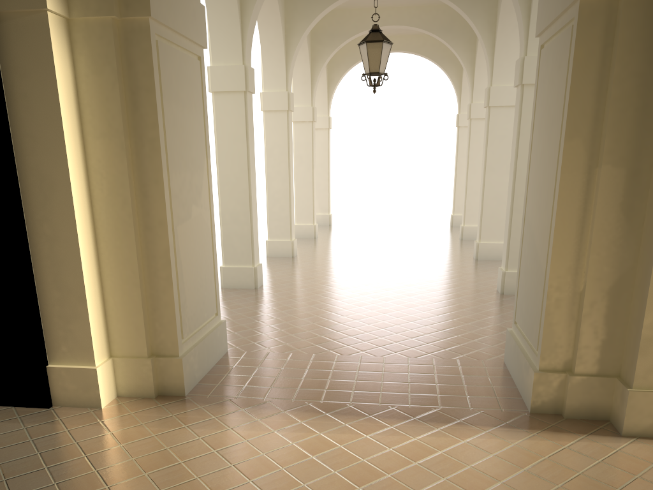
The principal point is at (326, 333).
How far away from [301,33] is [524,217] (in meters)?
9.33

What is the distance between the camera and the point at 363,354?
281 inches

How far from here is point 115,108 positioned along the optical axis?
16.6ft

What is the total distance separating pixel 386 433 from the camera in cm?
505

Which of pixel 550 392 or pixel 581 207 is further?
pixel 550 392

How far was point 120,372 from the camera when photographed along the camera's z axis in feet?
19.1

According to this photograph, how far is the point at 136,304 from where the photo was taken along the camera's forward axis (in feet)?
18.4

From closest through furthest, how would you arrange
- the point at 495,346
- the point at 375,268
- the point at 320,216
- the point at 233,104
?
the point at 495,346 → the point at 233,104 → the point at 375,268 → the point at 320,216

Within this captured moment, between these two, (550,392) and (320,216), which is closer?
(550,392)

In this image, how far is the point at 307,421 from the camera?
5300 mm

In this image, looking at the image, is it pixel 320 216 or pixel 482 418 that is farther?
pixel 320 216

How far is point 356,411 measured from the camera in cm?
549

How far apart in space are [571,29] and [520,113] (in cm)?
510

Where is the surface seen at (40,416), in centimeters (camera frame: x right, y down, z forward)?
(-279, 80, 545)

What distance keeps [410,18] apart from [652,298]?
14363 mm

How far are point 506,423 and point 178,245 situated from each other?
12.0ft

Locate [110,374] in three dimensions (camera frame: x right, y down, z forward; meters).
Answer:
(-2.22, 0.42, 5.74)

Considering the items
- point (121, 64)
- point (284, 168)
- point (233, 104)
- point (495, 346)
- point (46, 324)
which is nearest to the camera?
point (121, 64)

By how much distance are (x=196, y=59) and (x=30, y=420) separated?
162 inches

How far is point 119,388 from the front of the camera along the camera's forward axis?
231 inches

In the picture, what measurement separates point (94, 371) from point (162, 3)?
3.48 m

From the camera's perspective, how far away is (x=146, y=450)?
4.78 metres

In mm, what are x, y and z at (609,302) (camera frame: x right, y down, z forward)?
(2532, -286, 4989)
